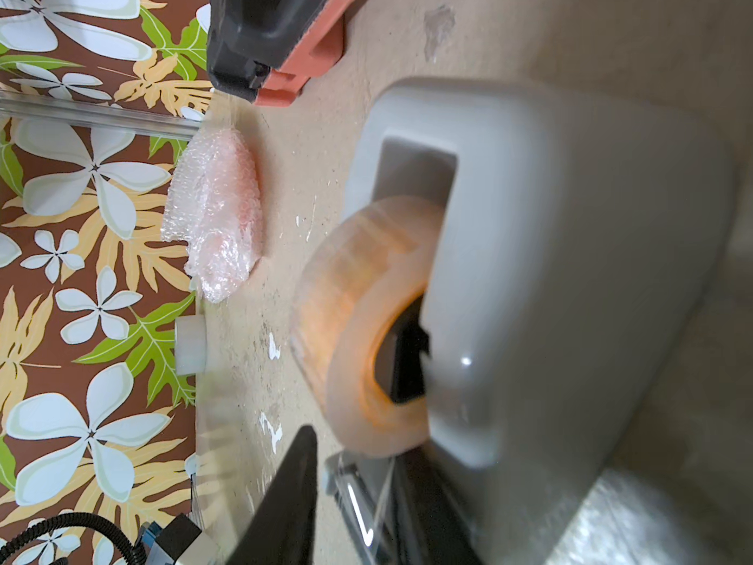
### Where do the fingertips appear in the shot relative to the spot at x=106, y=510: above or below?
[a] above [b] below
a

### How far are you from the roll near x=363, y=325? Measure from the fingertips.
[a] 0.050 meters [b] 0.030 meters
a

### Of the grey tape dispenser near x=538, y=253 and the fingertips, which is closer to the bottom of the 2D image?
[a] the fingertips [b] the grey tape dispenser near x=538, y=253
a

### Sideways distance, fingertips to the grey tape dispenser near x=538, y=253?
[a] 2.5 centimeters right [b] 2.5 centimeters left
a

